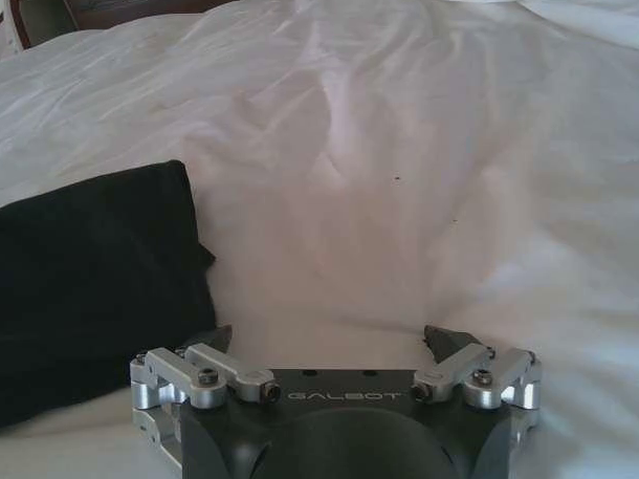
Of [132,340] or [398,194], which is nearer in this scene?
[132,340]

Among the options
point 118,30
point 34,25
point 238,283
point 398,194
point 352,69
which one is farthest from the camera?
point 34,25

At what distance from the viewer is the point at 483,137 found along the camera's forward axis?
1.000 ft

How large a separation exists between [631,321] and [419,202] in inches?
4.91

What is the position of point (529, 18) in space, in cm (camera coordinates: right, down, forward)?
(27.3, -28.7, 53.5)

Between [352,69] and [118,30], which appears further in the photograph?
[118,30]

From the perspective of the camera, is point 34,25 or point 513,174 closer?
point 513,174

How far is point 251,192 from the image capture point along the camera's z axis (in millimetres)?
314

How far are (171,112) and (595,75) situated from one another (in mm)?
428

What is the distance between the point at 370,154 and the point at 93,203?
0.202 m

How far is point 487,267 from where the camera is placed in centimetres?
21.6

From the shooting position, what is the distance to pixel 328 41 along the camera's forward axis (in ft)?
2.080

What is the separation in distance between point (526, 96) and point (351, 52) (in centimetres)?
29.6

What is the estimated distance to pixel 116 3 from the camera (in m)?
2.654

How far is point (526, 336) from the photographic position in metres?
0.187

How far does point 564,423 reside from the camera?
16.2 centimetres

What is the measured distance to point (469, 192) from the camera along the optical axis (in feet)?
0.857

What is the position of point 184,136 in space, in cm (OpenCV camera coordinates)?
(-13.5, -10.3, 40.8)

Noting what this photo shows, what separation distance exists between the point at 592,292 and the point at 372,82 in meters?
0.297

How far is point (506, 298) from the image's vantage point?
202 mm

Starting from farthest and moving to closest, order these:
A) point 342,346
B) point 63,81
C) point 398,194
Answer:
point 63,81 → point 398,194 → point 342,346

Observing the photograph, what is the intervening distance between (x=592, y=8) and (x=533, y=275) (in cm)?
39.8

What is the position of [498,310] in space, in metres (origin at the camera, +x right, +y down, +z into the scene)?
(0.086, 0.034, 0.199)
